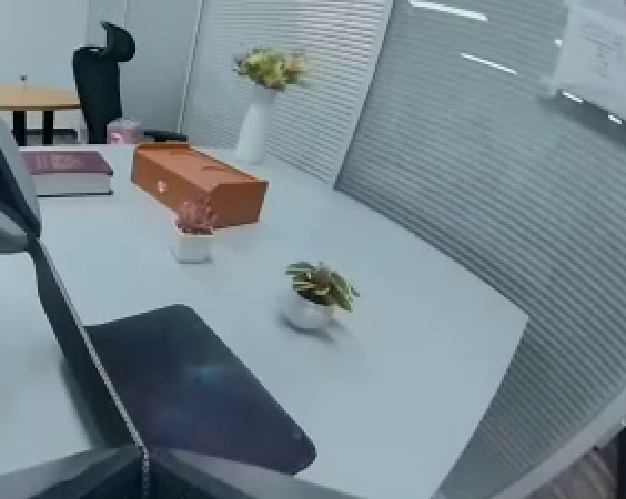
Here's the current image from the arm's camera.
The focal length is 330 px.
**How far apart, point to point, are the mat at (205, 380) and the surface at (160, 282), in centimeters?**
15 centimeters

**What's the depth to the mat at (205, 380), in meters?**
Approximately 0.27 meters.

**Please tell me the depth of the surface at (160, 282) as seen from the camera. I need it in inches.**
Maybe 14 inches.

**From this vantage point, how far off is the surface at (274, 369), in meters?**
0.33 meters.

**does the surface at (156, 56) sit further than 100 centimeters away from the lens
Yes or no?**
Yes.

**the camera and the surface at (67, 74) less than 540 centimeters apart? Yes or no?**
Yes.

